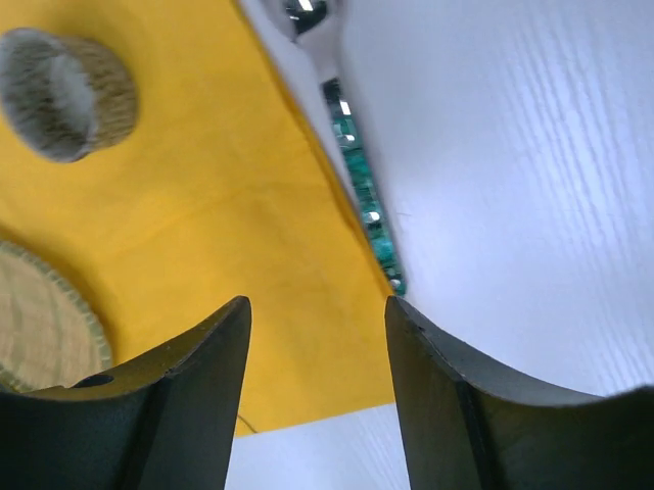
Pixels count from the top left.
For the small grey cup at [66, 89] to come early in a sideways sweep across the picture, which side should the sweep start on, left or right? left
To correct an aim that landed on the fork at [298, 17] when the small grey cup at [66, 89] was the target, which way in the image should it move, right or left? left
